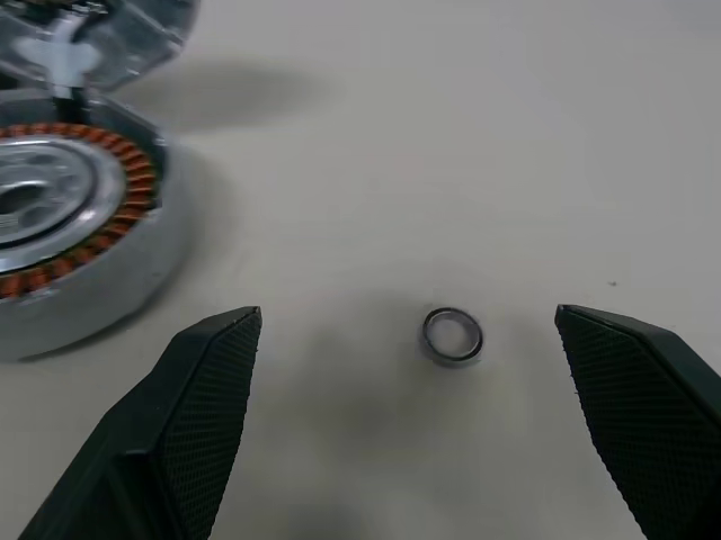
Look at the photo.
What is the distance between the camera and the tiny metal washer at (454, 336), in millimeters?
140
How far is the surface at (691, 395) away from the housing at (69, 226), in millimeters?
144
Which lies at the greater depth: the surface at (135, 429) or the housing at (69, 226)?
housing at (69, 226)
Give me the range from the camera to the surface at (168, 371). Use millimeters.
67
How much is the distance from the tiny metal washer at (454, 336) to the surface at (168, 371), in millimeters?
94
